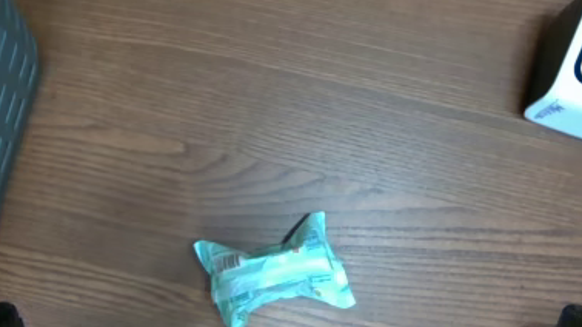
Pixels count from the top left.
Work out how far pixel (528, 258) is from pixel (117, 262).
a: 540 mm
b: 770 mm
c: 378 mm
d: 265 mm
c
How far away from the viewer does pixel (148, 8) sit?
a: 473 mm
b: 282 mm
a
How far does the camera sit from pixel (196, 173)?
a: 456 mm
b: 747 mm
a
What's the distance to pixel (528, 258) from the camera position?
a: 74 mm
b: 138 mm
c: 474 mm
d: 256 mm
c
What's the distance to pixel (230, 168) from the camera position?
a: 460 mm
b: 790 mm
a
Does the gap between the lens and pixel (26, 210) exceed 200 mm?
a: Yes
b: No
a
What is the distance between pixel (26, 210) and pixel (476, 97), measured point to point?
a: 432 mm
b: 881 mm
a
